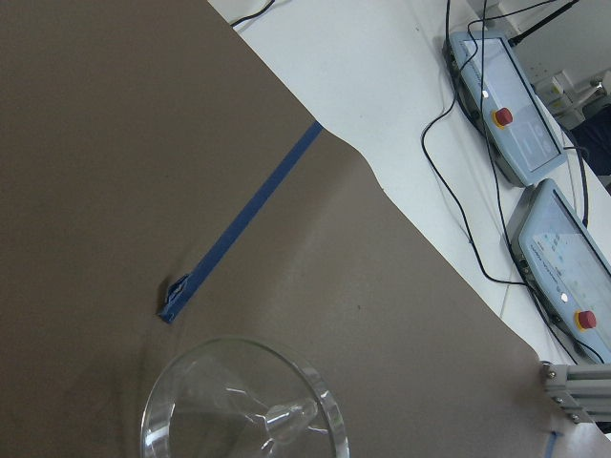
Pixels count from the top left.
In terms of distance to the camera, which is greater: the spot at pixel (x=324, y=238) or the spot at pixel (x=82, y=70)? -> spot at pixel (x=324, y=238)
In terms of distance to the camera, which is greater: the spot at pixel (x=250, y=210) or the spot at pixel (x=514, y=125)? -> spot at pixel (x=514, y=125)
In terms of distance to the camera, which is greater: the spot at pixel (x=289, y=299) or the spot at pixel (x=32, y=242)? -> spot at pixel (x=289, y=299)
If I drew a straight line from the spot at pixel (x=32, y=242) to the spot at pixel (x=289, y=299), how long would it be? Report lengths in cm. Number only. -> 16.8
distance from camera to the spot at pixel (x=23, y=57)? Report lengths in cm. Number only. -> 27.1
